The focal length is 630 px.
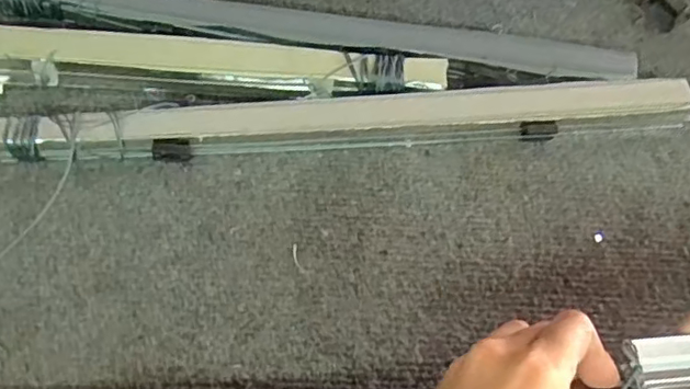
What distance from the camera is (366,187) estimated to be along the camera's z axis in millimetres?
362

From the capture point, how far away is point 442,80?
38.0 centimetres

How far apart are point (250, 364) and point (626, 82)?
0.911 ft

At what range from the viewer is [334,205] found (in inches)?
14.00

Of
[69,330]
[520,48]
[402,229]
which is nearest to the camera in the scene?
[69,330]

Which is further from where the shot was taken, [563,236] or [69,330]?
[563,236]

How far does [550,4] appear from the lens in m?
0.441

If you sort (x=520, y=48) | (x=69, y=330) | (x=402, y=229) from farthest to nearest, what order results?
(x=520, y=48)
(x=402, y=229)
(x=69, y=330)

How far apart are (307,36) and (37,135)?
0.545 ft

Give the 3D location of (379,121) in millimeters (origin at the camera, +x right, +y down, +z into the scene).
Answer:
(20, -43, 366)

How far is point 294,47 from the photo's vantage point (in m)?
0.385

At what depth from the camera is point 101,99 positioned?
381mm

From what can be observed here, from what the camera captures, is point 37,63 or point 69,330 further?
point 37,63

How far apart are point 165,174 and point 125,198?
2.5 cm

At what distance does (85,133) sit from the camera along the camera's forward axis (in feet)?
1.125

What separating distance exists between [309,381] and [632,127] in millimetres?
251

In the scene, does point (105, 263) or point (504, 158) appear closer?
point (105, 263)

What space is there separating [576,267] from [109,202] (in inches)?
10.18

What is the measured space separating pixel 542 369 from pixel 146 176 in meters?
0.240

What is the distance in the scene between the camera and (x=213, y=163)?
1.196ft

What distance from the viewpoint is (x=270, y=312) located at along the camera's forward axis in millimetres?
323

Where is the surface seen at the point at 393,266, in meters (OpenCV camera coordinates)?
(0.026, 0.039, 0.338)

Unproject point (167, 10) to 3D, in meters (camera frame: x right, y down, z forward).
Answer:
(-0.112, -0.116, 0.396)
